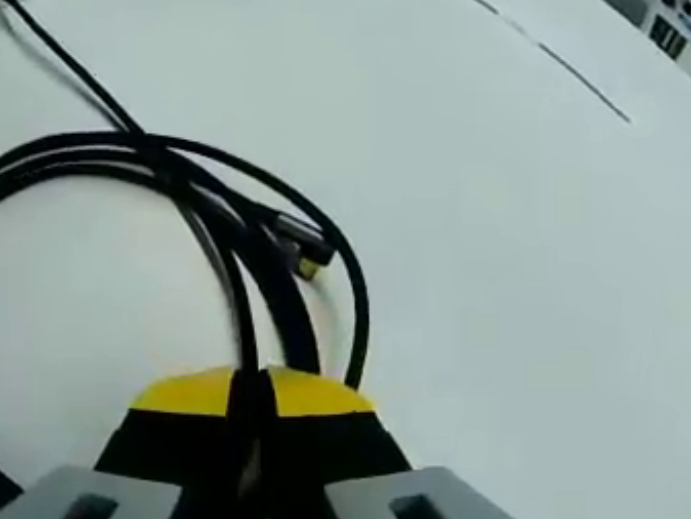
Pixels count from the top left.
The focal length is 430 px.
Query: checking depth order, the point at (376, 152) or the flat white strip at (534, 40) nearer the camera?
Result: point at (376, 152)
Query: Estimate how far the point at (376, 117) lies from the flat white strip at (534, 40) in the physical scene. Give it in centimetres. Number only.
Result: 27
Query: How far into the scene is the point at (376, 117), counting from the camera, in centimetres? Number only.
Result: 22
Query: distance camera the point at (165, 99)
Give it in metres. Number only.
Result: 0.18
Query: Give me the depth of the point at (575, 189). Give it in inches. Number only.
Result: 10
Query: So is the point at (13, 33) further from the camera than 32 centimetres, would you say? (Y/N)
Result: N
